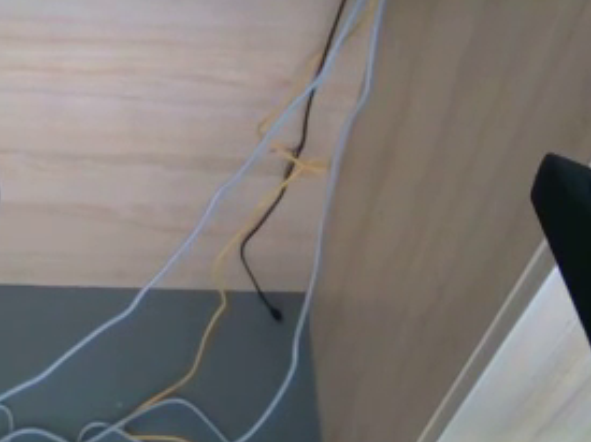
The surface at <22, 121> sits 94.5 cm from the camera.
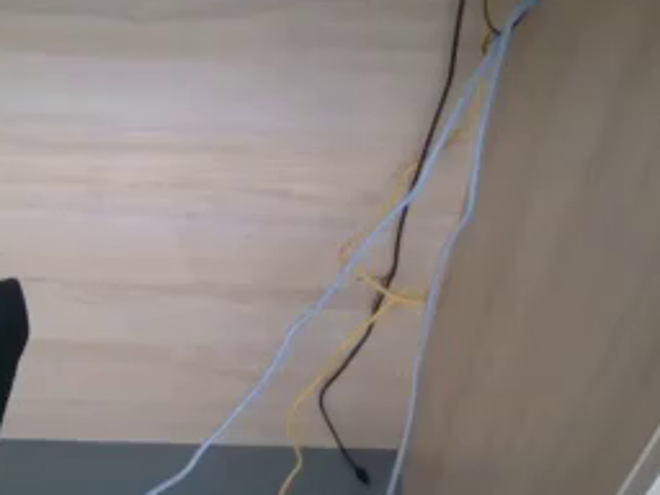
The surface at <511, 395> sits 75.6 cm from the camera.
